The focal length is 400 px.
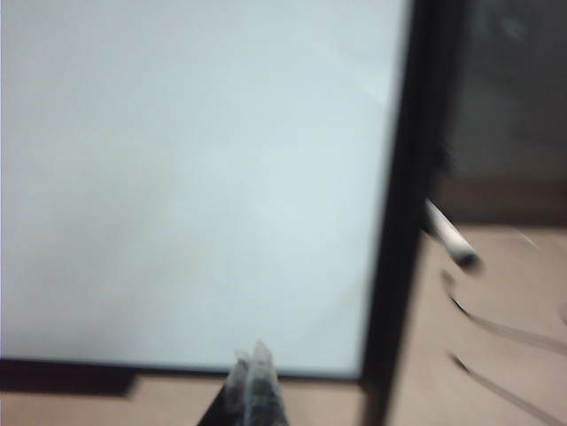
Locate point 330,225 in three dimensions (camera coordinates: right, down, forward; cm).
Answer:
(3.4, 1.1, 32.7)

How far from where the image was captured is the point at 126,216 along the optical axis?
0.33 metres

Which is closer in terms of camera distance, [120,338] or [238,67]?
[238,67]

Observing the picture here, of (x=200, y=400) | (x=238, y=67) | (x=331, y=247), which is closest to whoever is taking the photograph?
(x=238, y=67)

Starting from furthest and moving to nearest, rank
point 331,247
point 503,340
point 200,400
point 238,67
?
point 503,340 → point 200,400 → point 331,247 → point 238,67

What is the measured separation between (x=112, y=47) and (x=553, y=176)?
91.65 inches

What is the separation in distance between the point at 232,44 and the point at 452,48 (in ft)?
0.46

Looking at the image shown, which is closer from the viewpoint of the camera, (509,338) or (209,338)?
(209,338)

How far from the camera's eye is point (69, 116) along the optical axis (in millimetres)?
290

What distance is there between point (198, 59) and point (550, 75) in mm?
2081

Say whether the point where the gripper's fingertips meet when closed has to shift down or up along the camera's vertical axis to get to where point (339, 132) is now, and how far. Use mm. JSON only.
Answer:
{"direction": "up", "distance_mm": 95}

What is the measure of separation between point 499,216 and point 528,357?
97.7cm

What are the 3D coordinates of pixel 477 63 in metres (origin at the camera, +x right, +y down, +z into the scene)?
(0.841, -0.660, 1.806)

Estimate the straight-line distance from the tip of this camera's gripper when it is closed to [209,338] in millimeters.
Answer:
299

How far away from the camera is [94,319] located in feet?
1.22

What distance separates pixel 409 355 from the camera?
52.35 inches

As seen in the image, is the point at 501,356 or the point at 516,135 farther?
the point at 516,135

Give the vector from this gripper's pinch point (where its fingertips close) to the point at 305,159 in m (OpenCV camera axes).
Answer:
(0.021, -0.076, 0.206)

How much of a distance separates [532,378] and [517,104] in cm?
124.0

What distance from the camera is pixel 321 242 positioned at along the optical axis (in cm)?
33.4

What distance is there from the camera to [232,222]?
1.066 ft

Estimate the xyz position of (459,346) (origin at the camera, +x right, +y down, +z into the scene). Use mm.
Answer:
(584, 461, 1386)

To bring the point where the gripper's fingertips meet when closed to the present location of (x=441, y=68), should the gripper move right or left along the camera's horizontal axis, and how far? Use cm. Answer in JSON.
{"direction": "right", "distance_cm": 10.8}

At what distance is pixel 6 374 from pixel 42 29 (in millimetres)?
316

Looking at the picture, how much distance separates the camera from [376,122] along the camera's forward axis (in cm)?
29.0

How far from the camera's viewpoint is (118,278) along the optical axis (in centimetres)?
35.1

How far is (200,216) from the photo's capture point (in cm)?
32.3
